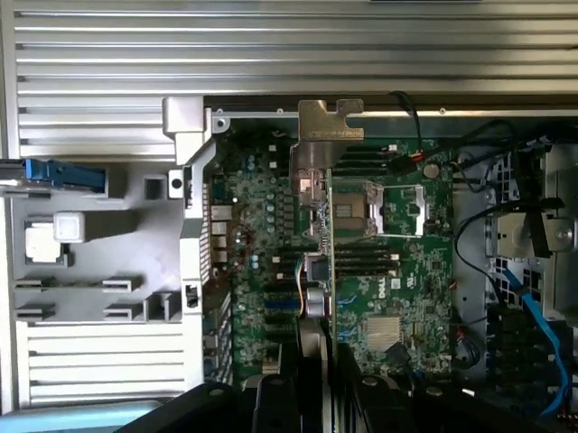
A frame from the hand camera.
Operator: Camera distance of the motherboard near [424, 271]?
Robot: 45.6 cm.
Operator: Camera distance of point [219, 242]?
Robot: 43.0 cm.
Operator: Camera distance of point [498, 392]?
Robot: 40.2 cm.
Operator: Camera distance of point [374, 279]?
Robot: 45.4 cm.
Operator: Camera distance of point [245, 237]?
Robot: 44.4 cm.
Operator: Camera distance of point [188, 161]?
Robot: 29.8 cm.
